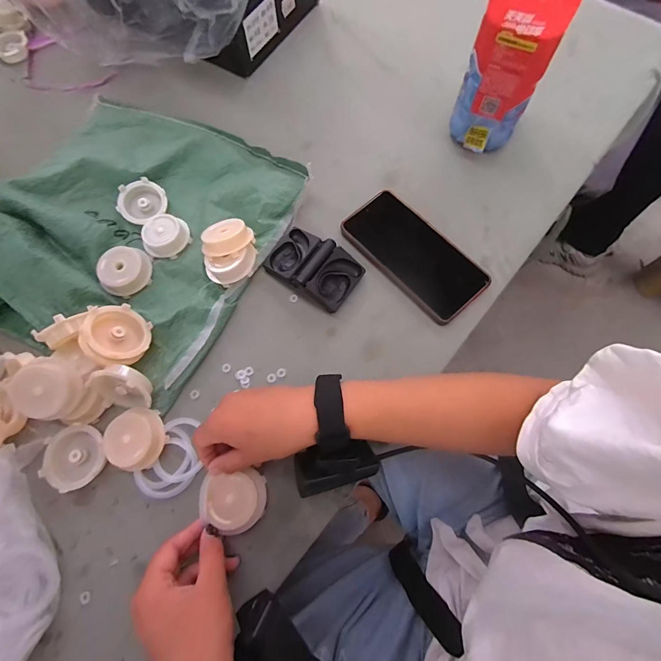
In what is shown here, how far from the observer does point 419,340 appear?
36.9cm

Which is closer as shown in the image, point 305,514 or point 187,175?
point 305,514

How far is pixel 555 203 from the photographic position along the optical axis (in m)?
0.412

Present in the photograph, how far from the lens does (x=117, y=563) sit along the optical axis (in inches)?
12.67

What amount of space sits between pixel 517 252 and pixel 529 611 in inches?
12.75

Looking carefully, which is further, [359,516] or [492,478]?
[359,516]

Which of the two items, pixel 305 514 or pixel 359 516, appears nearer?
pixel 305 514

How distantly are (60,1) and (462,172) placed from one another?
1.810ft

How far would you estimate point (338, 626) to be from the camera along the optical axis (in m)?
0.388

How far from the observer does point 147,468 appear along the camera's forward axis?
0.339 metres

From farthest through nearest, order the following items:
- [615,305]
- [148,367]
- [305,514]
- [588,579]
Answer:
[615,305] > [148,367] > [305,514] > [588,579]

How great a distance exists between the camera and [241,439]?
280mm

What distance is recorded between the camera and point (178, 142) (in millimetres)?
438

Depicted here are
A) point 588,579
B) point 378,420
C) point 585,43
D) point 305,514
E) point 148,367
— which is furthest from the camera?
point 585,43

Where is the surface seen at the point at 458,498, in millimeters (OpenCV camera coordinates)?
(143, 188, 387)

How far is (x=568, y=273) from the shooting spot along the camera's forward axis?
44.12 inches

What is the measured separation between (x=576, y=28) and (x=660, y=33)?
112mm

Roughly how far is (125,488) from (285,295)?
0.827ft

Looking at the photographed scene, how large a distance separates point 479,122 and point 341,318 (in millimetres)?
282

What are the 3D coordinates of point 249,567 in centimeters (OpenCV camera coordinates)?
(-7.3, 21.5, 31.3)

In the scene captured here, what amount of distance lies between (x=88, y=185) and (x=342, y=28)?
1.390 feet

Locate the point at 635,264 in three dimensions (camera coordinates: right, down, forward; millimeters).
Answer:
(976, -212, 1107)

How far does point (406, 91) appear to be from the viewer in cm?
46.2
